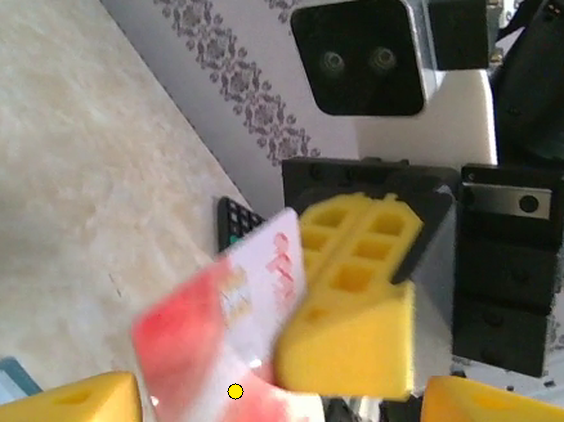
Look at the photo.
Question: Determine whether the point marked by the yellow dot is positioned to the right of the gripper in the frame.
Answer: no

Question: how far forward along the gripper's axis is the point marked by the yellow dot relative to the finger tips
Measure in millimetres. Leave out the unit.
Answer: 15

